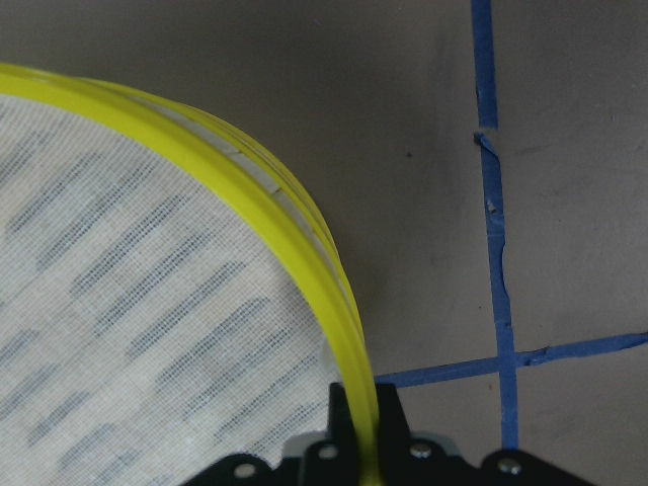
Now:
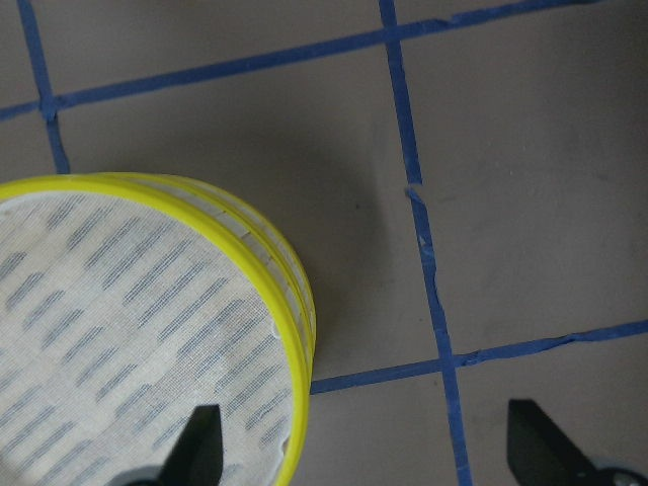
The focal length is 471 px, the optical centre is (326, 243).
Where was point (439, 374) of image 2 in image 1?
[496, 375]
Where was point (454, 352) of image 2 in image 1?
[516, 349]
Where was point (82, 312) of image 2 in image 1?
[8, 304]
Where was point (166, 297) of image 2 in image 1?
[147, 285]
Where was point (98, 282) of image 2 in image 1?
[35, 258]
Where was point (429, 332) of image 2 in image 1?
[489, 324]
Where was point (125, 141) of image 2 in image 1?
[74, 43]
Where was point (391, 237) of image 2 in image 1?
[450, 199]
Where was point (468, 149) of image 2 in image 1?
[562, 82]
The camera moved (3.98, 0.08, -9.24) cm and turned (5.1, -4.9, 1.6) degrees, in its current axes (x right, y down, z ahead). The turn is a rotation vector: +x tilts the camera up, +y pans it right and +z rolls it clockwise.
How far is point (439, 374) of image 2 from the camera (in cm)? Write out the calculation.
In image 1: (496, 375)
Lens distortion: small
With the camera's turn undone = (496, 375) rotated by (-5.1, 4.9, -1.6) degrees = (554, 422)
Parallax in x = 554 − 439 = 115 px
Pixels from centre = 554 − 326 = 228 px
Depth = (focal length × move right − pixels from centre × move ahead) / parallax = (471 × 3.98 − 228 × (-9.24)) / 115 = (1874.58 − (-2106.72)) / 115 = 3981.3 / 115 = 34.6 cm
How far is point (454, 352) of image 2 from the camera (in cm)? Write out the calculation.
In image 1: (516, 349)
Lens distortion: small
With the camera's turn undone = (516, 349) rotated by (-5.1, 4.9, -1.6) degrees = (574, 393)
Parallax in x = 574 − 454 = 120 px
Pixels from centre = 574 − 326 = 248 px
Depth = (focal length × move right − pixels from centre × move ahead) / parallax = (471 × 3.98 − 248 × (-9.24)) / 120 = (1874.58 − (-2291.52)) / 120 = 4166.1 / 120 = 34.7 cm
